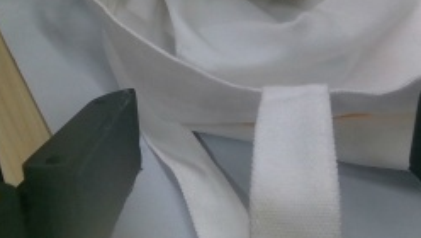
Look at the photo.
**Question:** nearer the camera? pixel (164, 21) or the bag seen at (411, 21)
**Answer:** The bag seen at (411, 21) is nearer.

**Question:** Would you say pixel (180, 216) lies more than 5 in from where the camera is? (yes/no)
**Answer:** Yes.

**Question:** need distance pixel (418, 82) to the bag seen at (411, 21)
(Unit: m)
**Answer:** Close to 0.098 m.

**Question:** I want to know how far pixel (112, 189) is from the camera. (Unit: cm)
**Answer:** Looks like 8.5 cm.

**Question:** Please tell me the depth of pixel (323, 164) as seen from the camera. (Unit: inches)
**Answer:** That's 3.0 in.

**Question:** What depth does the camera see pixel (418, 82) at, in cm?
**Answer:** It's about 10.1 cm away.

